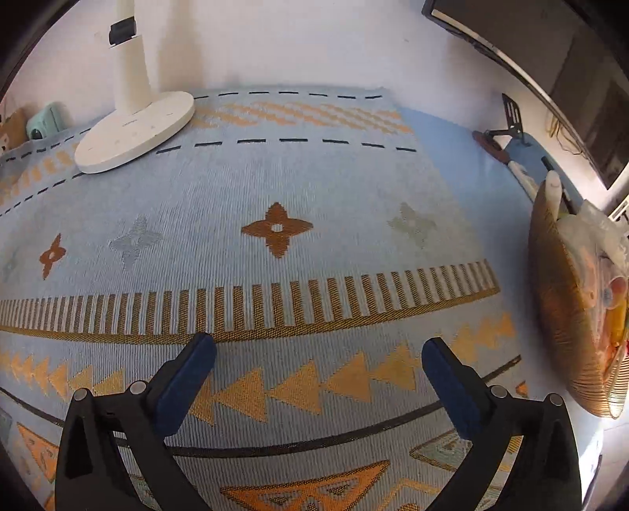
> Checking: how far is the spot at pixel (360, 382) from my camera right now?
11.7 centimetres
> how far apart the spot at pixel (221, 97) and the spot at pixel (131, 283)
26.5 centimetres
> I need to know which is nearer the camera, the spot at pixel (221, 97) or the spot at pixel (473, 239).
The spot at pixel (473, 239)
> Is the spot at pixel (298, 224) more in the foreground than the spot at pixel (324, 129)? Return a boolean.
True
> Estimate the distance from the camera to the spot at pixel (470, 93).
27.1 centimetres
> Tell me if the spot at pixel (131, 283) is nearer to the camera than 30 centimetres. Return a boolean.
True
